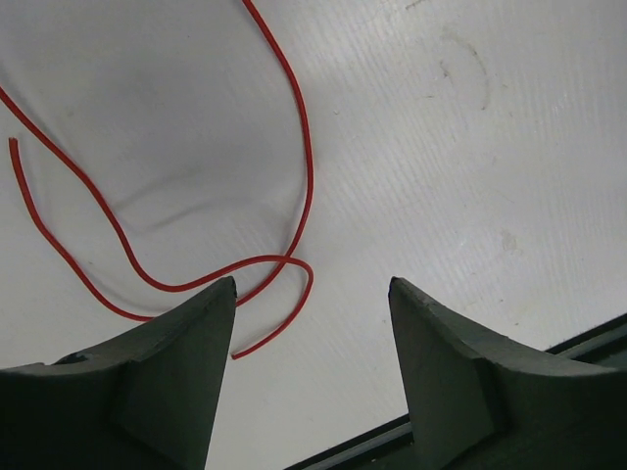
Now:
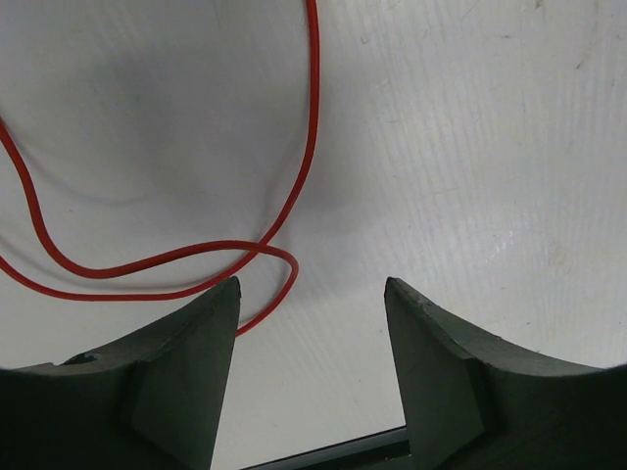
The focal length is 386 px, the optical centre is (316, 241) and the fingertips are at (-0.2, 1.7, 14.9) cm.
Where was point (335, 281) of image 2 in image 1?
[343, 283]
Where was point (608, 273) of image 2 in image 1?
[553, 251]
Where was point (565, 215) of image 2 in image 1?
[506, 210]
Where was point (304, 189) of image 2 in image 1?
[311, 211]
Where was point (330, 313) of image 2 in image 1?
[343, 311]
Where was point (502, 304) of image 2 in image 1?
[476, 286]
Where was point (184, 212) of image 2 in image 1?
[232, 236]
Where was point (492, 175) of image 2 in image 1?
[443, 188]
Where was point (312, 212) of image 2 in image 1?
[319, 230]
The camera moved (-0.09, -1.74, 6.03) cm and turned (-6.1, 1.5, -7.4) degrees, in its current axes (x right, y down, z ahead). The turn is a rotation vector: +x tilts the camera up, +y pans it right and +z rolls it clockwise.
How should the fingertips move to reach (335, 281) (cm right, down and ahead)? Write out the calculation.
In image 1: (343, 283)
Lens distortion: small
With the camera's turn undone = (343, 283) rotated by (6.1, -1.5, 7.4) degrees = (330, 244)
Disparity in y = 244 - 281 = -37 px
Pixels from centre = 244 - 241 = 3 px
Depth = (focal length * move down - pixels from centre * move ahead) / disparity = (386 * (-1.74) - 3 * 6.03) / (-37) = (-671.64 - 18.09) / (-37) = -689.73 / (-37) = 18.6 cm
Right of the camera = (x - centre x) * depth / focal length = (335 - 316) * 18.6 / 386 = 0.9 cm
Down from the camera = (y - centre y) * depth / focal length = (281 - 241) * 18.6 / 386 = 1.9 cm
From the fingertips = (right, down, depth) - fingertips = (0.9, 1.9, 18.6) - (-0.2, 1.7, 14.9) = (1.1, 0.2, 3.7) cm
If I closed now, would that point be between the fingertips? no
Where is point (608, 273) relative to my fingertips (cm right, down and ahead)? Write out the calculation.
In image 1: (553, 251)
Lens distortion: small
With the camera's turn undone = (553, 251) rotated by (6.1, -1.5, 7.4) degrees = (538, 239)
Disparity in x = 538 - 608 = -70 px
Pixels from centre = 538 - 316 = 222 px
Depth = (focal length * move right - pixels from centre * move ahead) / disparity = (386 * (-0.09) - 222 * 6.03) / (-70) = (-34.74 - 1338.66) / (-70) = -1373.4 / (-70) = 19.6 cm
Right of the camera ~ 15.1 cm
Down from the camera ~ 1.7 cm
From the fingertips = (right, down, depth) - fingertips = (15.1, 1.7, 19.6) - (-0.2, 1.7, 14.9) = (15.3, 0.0, 4.7) cm
If I closed now, would that point be between the fingertips? no
